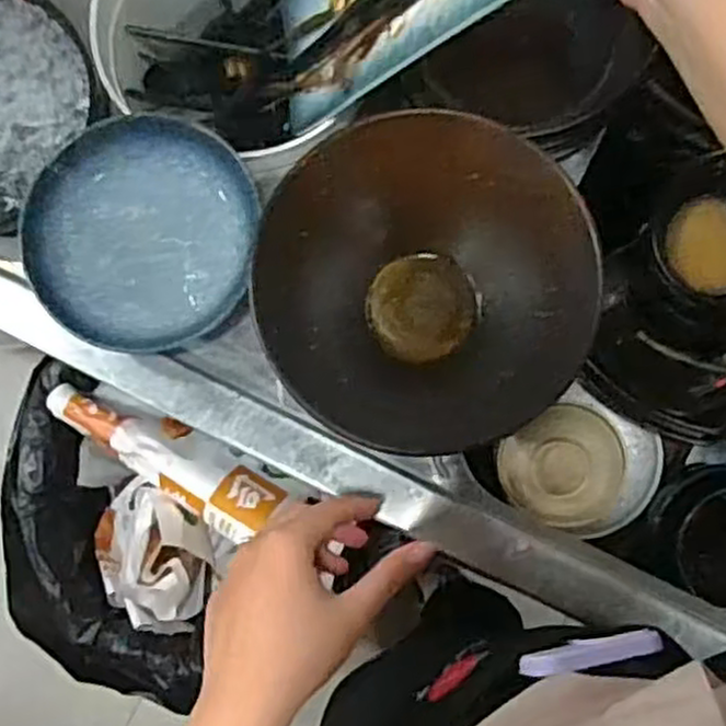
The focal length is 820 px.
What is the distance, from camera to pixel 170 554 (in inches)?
38.24

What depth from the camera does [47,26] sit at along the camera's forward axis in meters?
0.66

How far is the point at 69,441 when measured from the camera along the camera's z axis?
104.2 cm

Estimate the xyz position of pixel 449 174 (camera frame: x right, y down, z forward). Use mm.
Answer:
(59, -125, 567)

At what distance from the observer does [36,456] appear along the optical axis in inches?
37.51

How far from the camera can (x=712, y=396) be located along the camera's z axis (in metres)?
0.62

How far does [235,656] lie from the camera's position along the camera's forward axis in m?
0.40

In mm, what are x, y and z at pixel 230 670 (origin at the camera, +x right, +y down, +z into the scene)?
(-67, 157, 402)

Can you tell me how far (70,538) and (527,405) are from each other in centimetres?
62.7

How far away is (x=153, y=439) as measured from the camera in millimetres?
918

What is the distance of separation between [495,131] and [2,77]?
385mm

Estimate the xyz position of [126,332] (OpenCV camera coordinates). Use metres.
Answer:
(-0.172, -0.019, 0.605)

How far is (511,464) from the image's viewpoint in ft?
2.04

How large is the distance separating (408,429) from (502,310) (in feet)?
0.35

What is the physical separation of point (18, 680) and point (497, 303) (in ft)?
3.94

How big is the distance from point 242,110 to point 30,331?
0.27m

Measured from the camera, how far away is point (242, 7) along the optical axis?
0.78 meters
